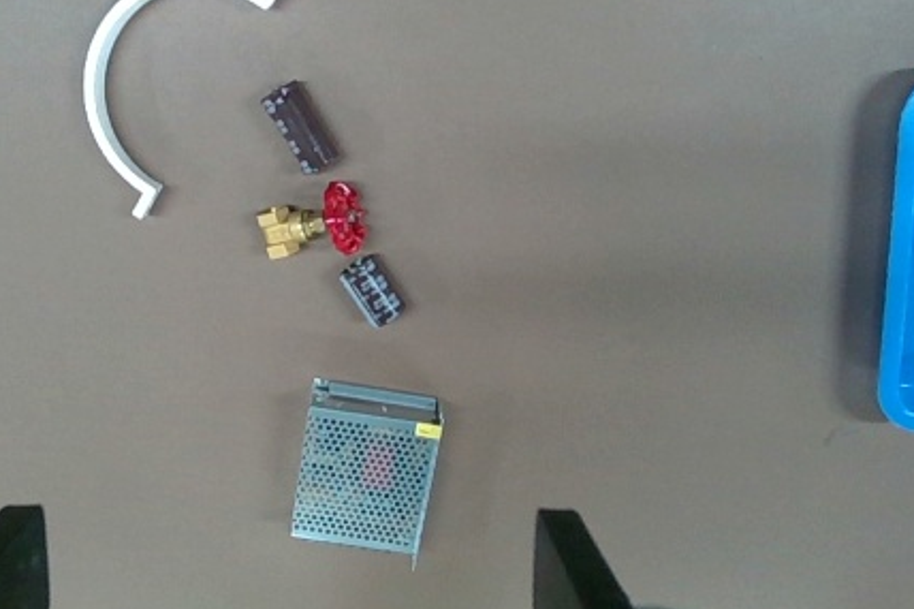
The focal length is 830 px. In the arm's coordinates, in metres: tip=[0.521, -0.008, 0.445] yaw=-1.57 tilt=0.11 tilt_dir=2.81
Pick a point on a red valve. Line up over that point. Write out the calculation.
Red valve: pixel (347, 227)
Going straight down, the gripper lands at: (348, 217)
Offset right in the image: about -0.001 m
Offset up in the image: about -0.007 m
Image right, in the arm's axes = (cos(yaw), sin(yaw)) = (cos(-1.57), sin(-1.57)) = (0.001, -1.000)
Image up, in the arm's axes = (-sin(yaw), cos(yaw)) = (1.000, 0.001)
Move = offset right * image right + offset up * image up = -0.001 * (0.001, -1.000) + (-0.007) * (1.000, 0.001) = (-0.007, 0.001) m
New position = tip + move = (0.521, -0.008) + (-0.007, 0.001) = (0.514, -0.007) m
Length of the move = sqrt((-0.007)^2 + 0.001^2) = 0.007 m
Lined up before the move (within 0.02 m)? 0.007 < 0.02, so yes
